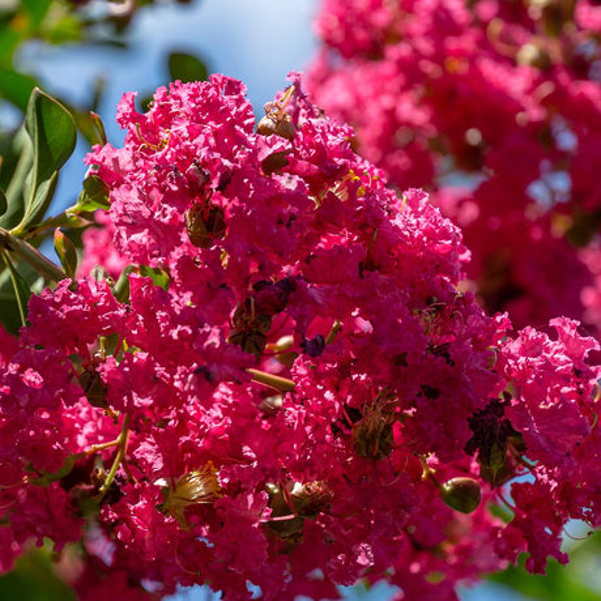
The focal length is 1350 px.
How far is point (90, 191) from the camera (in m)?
0.31
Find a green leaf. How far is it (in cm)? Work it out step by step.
Position in the image: (46, 153)
Edge pixels: (33, 225), (52, 98)
Size in pixels = sqrt((52 - 33)**2 + (225 - 98)**2) = 128 px
True size ~ 3.1 cm
Depth = focal length * true size / size in pixels = 1350 * 3.1 / 128 = 32.7 cm
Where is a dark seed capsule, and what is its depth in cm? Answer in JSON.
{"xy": [461, 494], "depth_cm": 30.2}
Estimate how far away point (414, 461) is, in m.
0.30
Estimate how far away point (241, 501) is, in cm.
28.0
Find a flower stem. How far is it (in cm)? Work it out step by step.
Position in the image: (116, 457)
Edge pixels: (99, 499), (129, 416)
Size in pixels = sqrt((129 - 99)**2 + (499 - 416)**2) = 88 px
True size ~ 1.9 cm
Depth = focal length * true size / size in pixels = 1350 * 1.9 / 88 = 29.1 cm
